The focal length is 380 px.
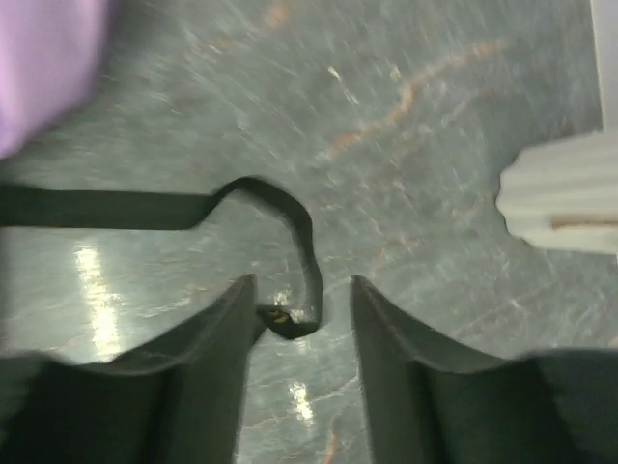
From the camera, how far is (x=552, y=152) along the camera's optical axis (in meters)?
0.27

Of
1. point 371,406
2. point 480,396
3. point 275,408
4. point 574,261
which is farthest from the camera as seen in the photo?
point 574,261

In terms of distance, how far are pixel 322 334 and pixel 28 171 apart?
8.82 inches

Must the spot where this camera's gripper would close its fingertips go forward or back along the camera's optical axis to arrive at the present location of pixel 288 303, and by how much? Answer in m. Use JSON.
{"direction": "forward", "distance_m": 0.124}

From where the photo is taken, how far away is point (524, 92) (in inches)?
11.99

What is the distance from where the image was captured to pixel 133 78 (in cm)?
24.7

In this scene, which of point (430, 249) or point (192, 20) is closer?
point (192, 20)

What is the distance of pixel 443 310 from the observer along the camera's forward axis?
0.30 meters

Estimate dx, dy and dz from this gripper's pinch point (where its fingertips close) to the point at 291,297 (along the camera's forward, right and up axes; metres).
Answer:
(0.124, -0.010, -0.026)

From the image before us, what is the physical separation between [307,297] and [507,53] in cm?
25.1

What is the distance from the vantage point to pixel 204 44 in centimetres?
25.5

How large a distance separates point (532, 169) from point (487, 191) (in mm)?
36

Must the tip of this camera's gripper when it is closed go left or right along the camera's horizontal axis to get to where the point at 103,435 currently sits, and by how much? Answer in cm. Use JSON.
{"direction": "left", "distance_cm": 2.4}

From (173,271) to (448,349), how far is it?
8.52 inches

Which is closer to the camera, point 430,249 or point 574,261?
point 430,249

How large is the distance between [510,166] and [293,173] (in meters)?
0.18

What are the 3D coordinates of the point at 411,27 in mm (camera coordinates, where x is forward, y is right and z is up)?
(284, 79, 156)

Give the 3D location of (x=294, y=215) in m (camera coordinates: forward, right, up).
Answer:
(0.272, -0.009, 0.013)

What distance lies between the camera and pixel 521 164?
11.42 inches

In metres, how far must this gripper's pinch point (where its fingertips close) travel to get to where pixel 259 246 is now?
0.12

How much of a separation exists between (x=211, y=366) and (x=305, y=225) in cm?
19.3

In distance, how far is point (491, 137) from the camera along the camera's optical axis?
0.984ft

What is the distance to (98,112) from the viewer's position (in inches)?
9.60

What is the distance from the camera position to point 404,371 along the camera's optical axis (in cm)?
7.3

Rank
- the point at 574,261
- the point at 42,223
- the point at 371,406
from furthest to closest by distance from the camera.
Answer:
the point at 574,261
the point at 42,223
the point at 371,406

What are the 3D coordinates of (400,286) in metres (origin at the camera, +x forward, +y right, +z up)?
(0.289, 0.071, -0.041)

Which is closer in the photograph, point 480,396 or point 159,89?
point 480,396
